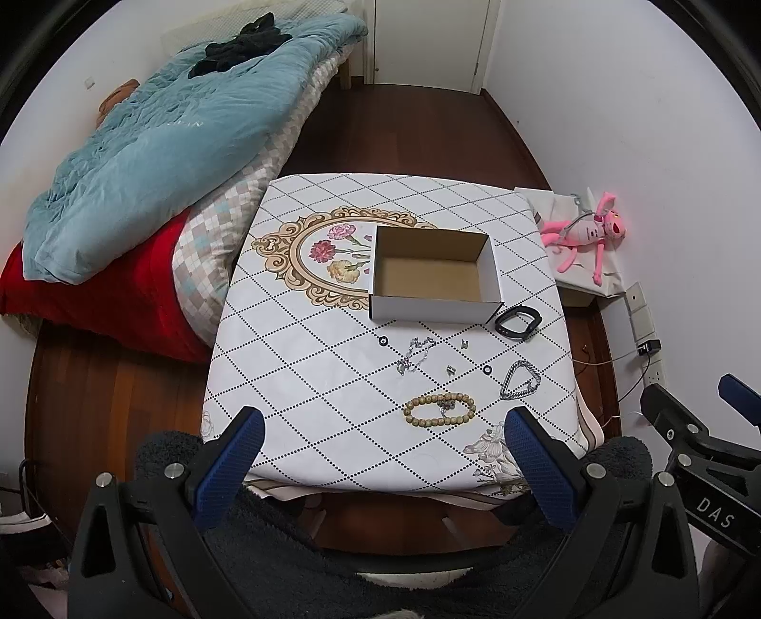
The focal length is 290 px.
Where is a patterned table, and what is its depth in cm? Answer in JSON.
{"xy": [305, 333], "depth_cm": 41.5}
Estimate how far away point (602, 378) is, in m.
0.826
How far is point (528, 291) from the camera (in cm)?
45.9
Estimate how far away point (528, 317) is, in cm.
43.8
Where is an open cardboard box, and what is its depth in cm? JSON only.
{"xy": [435, 274], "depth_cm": 46.3}
